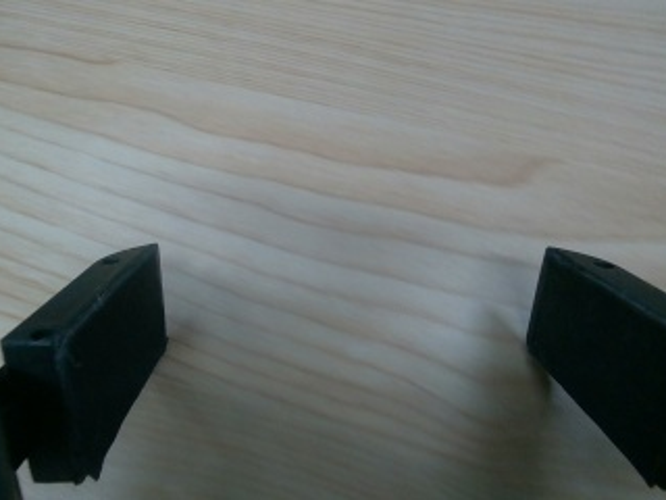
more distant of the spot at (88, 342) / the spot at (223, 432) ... the spot at (223, 432)
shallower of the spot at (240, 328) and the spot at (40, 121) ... the spot at (240, 328)
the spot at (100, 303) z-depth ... 7 cm
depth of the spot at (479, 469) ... 9 cm
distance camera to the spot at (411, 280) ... 11 cm
